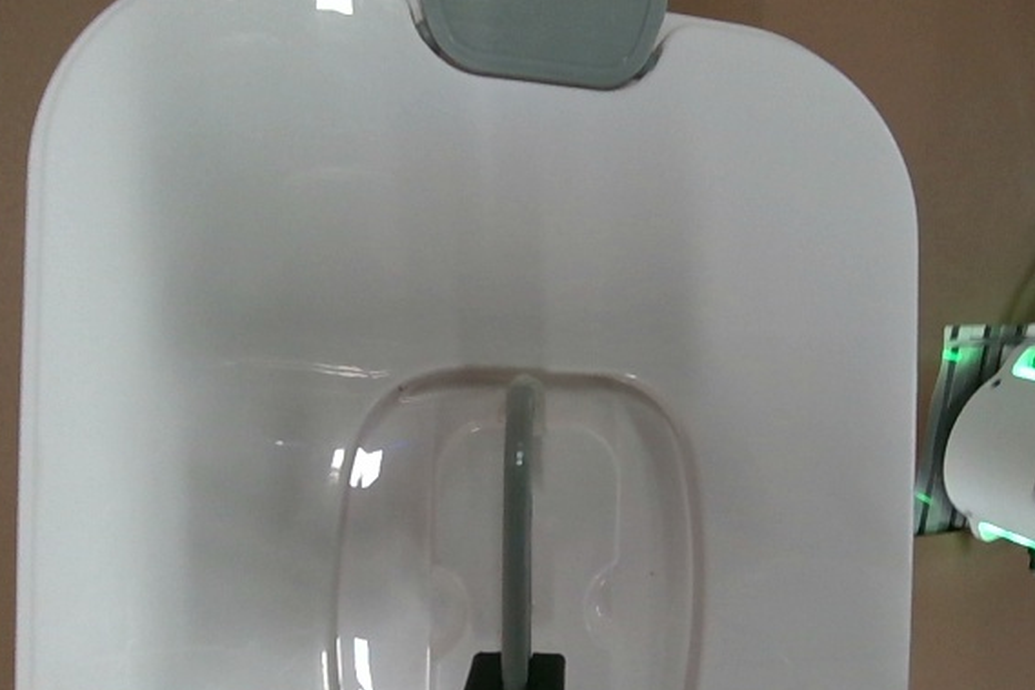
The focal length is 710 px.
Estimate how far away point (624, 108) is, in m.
0.201
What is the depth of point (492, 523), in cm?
20.8
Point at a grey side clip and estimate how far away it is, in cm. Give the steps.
Location: (568, 35)
Opposite edges: (430, 37), (655, 37)
Span in the image = 655 - 430 = 225 px
True span ≈ 6.2 cm
Depth = focal length × true span / span in the image = 710 × 6.2 / 225 = 19.6 cm
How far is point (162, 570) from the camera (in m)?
0.185
